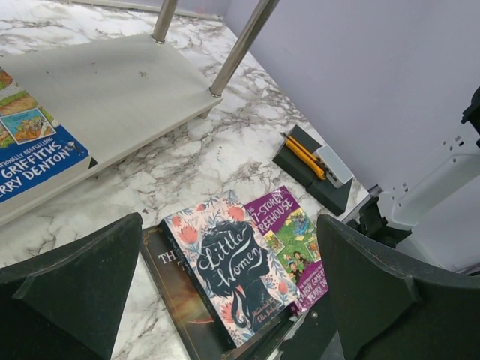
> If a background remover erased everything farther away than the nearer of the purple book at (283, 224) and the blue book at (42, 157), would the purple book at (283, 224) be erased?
Yes.
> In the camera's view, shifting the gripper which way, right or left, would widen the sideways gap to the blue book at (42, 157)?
Right.
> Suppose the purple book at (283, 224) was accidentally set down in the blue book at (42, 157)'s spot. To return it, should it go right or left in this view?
Right.
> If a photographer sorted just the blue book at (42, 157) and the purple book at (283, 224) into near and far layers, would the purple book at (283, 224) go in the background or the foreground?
The background.
